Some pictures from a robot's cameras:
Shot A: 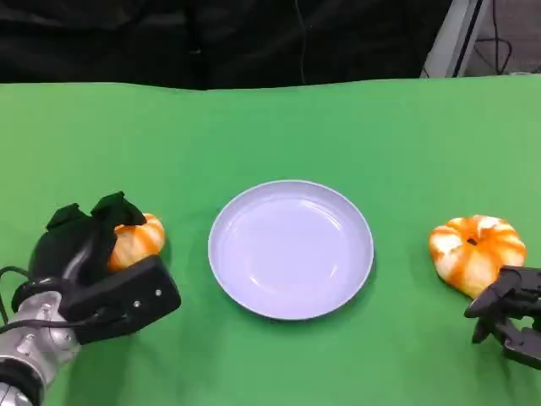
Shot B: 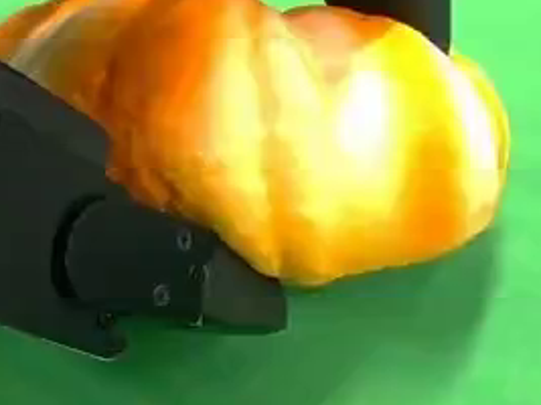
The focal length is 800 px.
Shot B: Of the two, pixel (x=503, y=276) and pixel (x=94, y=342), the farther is pixel (x=503, y=276).
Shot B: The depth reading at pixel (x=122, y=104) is 11.5 cm.
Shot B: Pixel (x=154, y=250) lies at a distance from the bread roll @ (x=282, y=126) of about 2.7 cm.
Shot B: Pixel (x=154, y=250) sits 10.5 cm from the camera.
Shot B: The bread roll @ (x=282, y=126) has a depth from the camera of 11.8 cm.
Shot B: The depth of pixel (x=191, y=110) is 11.3 cm.
